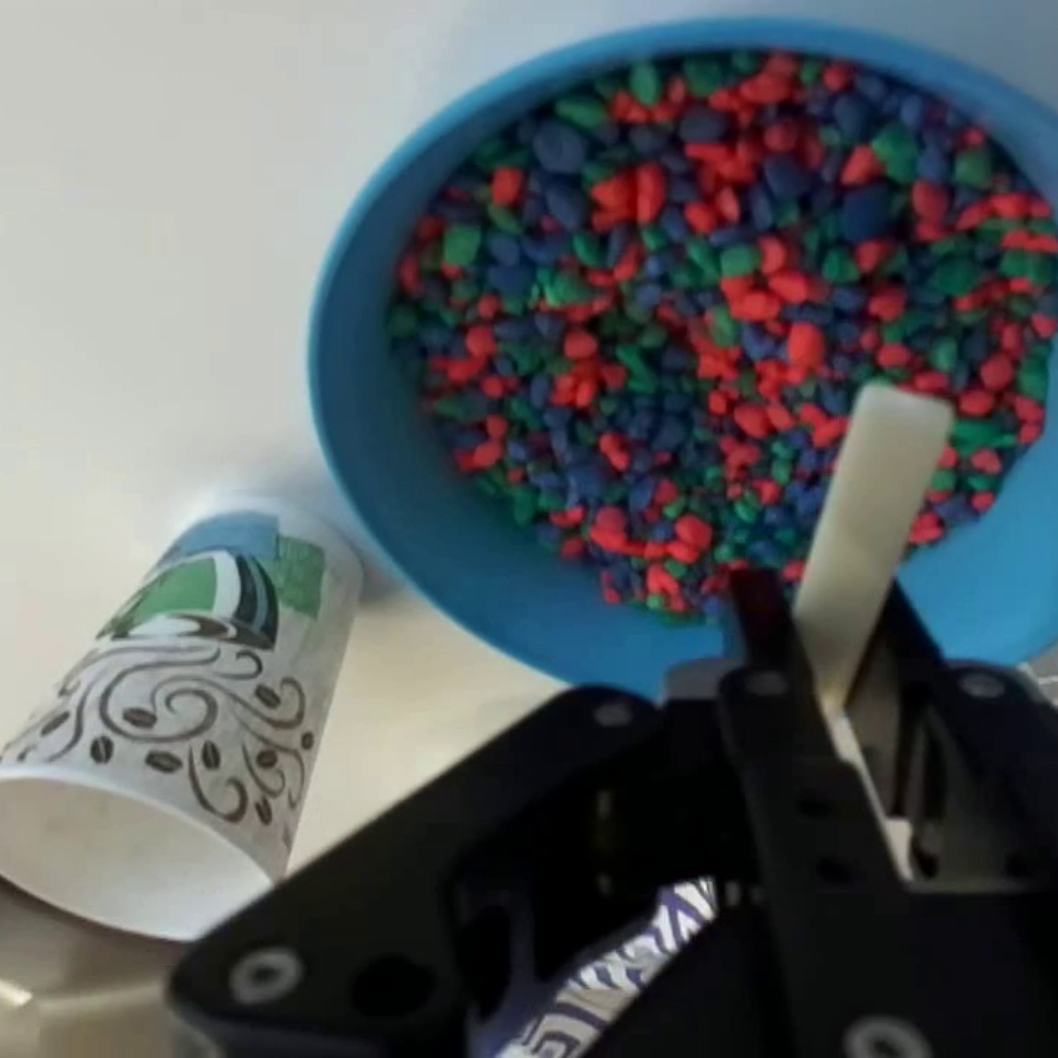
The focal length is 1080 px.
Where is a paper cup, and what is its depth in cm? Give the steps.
Location: (188, 769)
Opposite edges: (95, 640), (297, 820)
Size in the image = √((297 − 95)² + (820 − 640)²) = 271 px
True size ≈ 7.4 cm
Distance = focal length × true size ÷ size in the image = 1080 × 7.4 ÷ 271 = 29.5 cm
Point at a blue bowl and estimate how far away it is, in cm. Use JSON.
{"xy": [1019, 575], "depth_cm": 25.1}
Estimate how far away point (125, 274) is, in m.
0.29
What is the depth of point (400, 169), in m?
0.18
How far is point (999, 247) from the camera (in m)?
0.22
